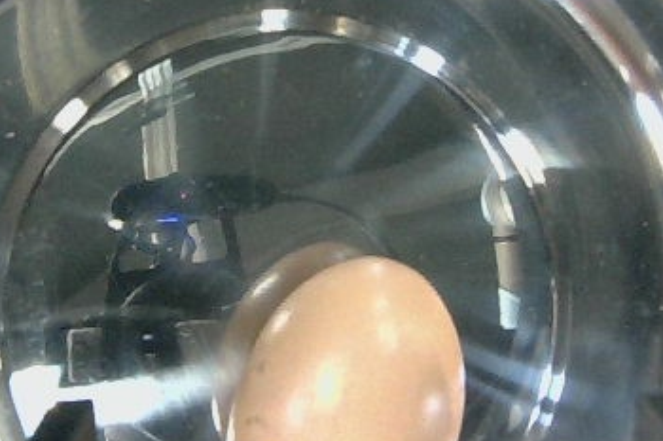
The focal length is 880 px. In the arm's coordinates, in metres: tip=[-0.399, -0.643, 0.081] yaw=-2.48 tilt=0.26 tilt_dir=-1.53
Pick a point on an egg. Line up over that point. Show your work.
Egg: at (347, 404)
Where the gripper would land: (355, 413)
Error right in the image ≈ -0.002 m
Error up in the image ≈ 0.001 m
Image right, in the arm's axes = (cos(yaw), sin(yaw)) = (cos(-2.48), sin(-2.48)) = (-0.789, -0.614)
Image up, in the arm's axes = (-sin(yaw), cos(yaw)) = (0.614, -0.789)
Move = error right × image right + error up × image up = -0.002 × (-0.789, -0.614) + 0.001 × (0.614, -0.789) = (0.002, 0.000) m
Goal = tip + move = (-0.399, -0.643) + (0.002, 0.000) = (-0.397, -0.643) m
Distance to move = √(0.002² + 0.000²) = 0.002 m
Lined up before moving (within 0.02 m)? 0.002 < 0.02, so yes
